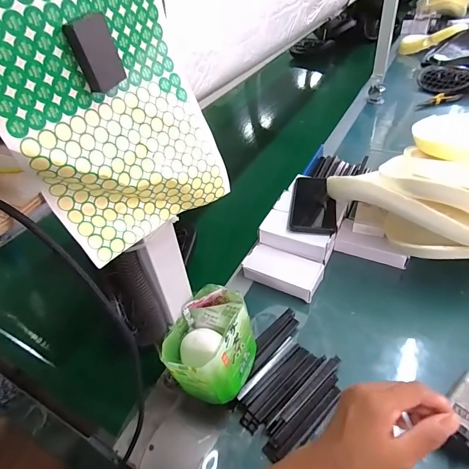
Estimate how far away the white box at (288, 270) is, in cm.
57.4
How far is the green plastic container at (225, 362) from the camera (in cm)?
39.9
